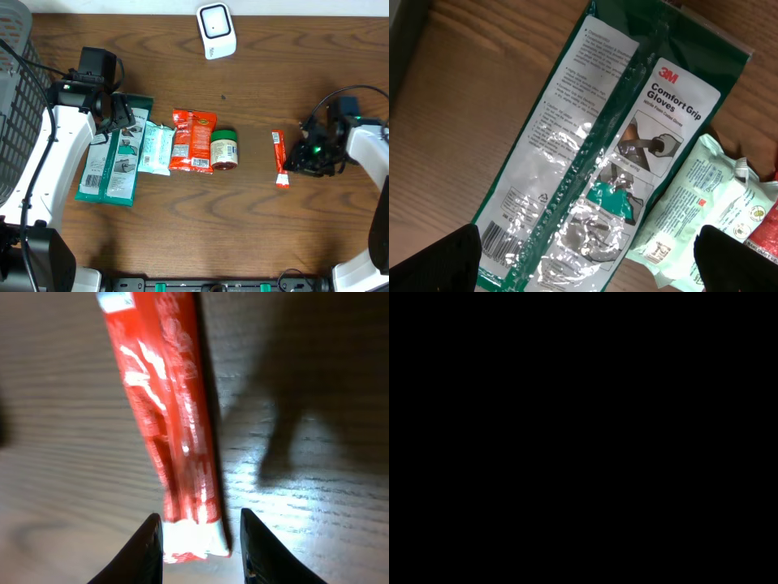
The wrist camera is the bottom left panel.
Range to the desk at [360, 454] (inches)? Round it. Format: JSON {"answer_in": 3}
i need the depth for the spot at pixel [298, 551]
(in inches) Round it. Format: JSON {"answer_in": 4}
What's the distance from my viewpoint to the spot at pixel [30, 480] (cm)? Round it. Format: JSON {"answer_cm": 17}
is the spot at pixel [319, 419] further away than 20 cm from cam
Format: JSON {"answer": false}
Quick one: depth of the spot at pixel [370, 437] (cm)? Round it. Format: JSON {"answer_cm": 8}
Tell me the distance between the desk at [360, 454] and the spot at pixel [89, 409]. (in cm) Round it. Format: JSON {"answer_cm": 11}
